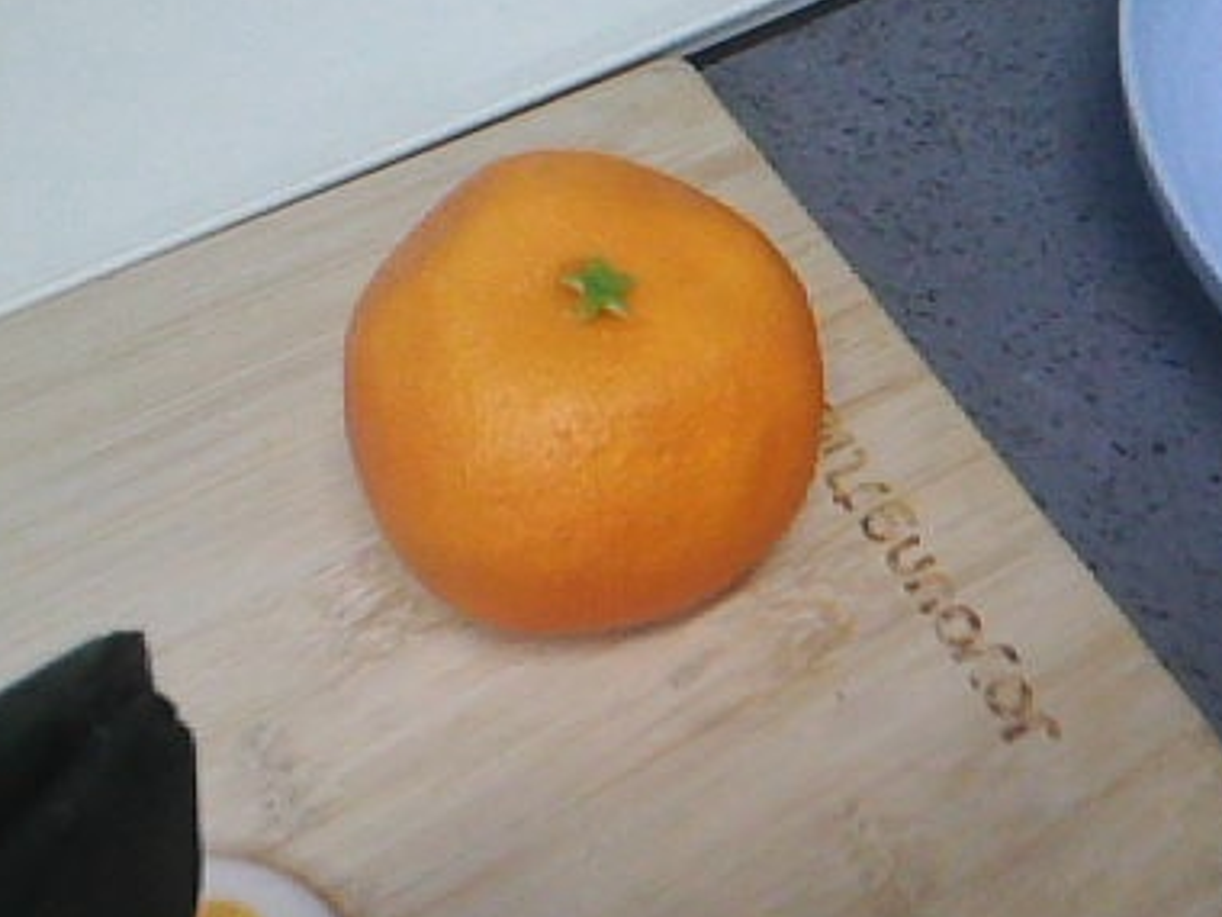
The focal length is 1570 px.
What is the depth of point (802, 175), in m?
0.324
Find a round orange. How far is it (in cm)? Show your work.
Pixel: (586, 390)
Edges: (583, 152), (583, 632)
Size in the image = 632 − 152 = 480 px
Actual size ≈ 7.2 cm
Depth = focal length × actual size ÷ size in the image = 1570 × 7.2 ÷ 480 = 23.6 cm
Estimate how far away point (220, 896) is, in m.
0.225
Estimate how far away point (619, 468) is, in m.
0.216
